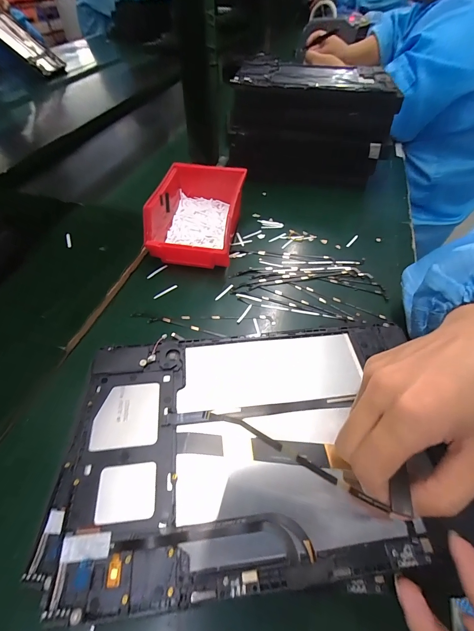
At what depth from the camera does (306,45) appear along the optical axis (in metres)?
0.779

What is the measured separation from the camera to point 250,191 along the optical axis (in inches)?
19.53

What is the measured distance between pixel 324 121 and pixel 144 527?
532 mm

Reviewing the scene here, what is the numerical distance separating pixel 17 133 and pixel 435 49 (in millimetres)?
1482

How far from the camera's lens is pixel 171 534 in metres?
0.152

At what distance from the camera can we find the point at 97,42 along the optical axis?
1797 millimetres

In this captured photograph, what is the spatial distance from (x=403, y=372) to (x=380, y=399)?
1.8cm

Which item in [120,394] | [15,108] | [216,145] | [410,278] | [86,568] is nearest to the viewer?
[86,568]

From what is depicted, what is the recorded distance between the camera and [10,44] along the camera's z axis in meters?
0.991

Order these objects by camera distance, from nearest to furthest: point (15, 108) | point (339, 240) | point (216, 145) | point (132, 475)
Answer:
1. point (132, 475)
2. point (339, 240)
3. point (216, 145)
4. point (15, 108)

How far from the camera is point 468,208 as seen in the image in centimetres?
73.7

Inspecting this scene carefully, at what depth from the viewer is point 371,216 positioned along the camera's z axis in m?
0.460

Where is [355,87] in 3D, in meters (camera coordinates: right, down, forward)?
(0.174, -0.335, 0.426)

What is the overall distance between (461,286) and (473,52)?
0.592 meters

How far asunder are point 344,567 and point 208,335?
0.712 feet

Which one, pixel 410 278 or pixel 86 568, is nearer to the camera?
pixel 86 568

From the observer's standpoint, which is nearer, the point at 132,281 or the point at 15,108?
the point at 132,281

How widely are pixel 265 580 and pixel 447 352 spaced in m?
0.148

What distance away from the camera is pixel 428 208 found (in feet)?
2.425

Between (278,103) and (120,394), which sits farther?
(278,103)

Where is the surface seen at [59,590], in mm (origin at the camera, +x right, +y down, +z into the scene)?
(-85, 131, 138)

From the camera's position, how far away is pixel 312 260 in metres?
0.392

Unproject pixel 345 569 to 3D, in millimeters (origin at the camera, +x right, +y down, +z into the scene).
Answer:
(55, 129, 147)
